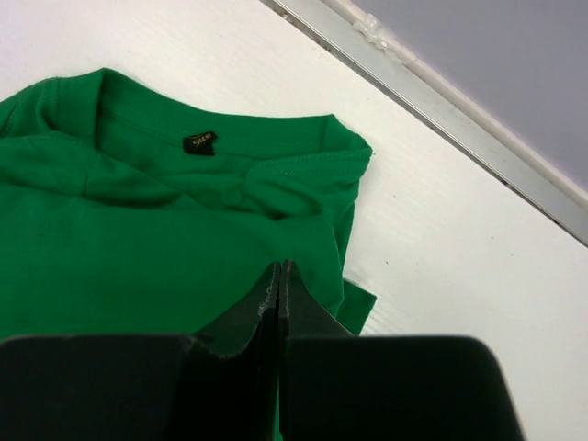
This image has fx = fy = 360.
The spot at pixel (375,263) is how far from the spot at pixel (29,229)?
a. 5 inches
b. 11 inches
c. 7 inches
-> c
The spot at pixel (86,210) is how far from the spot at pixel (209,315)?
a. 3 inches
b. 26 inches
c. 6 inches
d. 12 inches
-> a
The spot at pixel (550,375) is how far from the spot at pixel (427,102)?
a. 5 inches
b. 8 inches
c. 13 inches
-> b
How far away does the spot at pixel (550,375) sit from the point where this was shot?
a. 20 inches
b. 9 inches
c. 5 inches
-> b
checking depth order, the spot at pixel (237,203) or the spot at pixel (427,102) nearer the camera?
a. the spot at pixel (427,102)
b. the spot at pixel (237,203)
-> b
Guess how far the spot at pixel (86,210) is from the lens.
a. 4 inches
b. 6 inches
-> b
